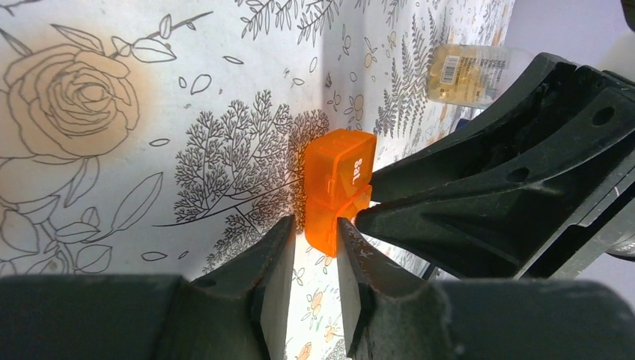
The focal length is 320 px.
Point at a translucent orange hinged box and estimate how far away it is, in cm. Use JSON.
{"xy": [340, 153], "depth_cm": 14.1}
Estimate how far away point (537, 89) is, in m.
0.153
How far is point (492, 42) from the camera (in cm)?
49.5
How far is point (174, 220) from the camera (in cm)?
10.7
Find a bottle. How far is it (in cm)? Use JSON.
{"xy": [475, 71], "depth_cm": 25.9}
